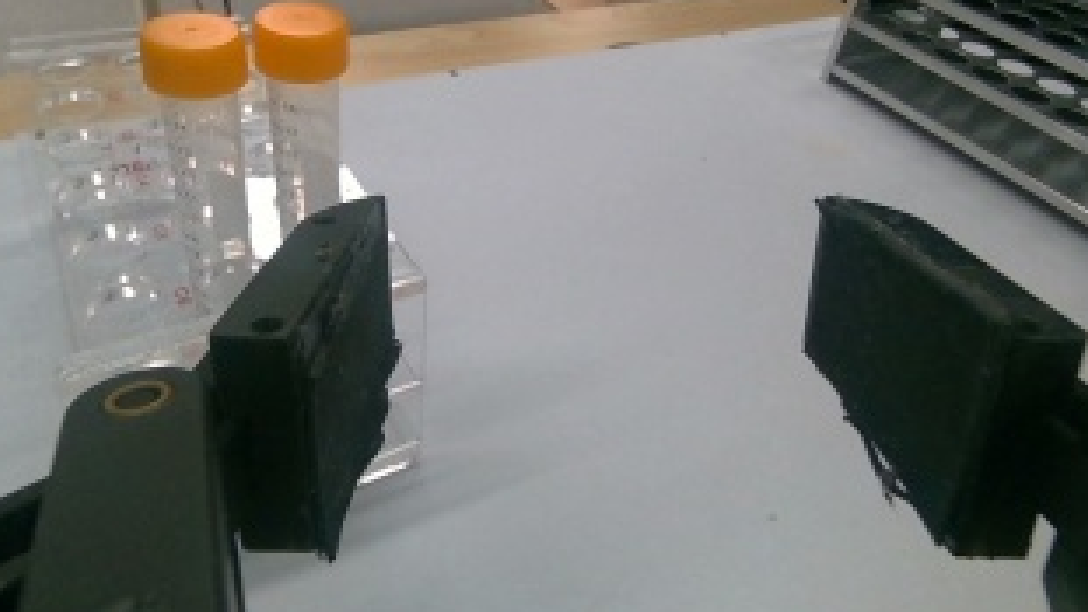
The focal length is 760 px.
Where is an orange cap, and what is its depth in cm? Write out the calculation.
Position in the image: (299, 29)
Edges: (253, 41), (348, 41)
Size in pixels = 348 − 253 = 95 px
Real size ≈ 2.0 cm
Distance from the camera = focal length × real size ÷ size in pixels = 760 × 2.0 ÷ 95 = 16.0 cm
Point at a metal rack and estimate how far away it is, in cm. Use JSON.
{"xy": [1058, 85], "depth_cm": 38.0}
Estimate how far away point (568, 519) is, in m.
0.215
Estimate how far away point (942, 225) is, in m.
0.356
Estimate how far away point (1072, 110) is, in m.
0.365
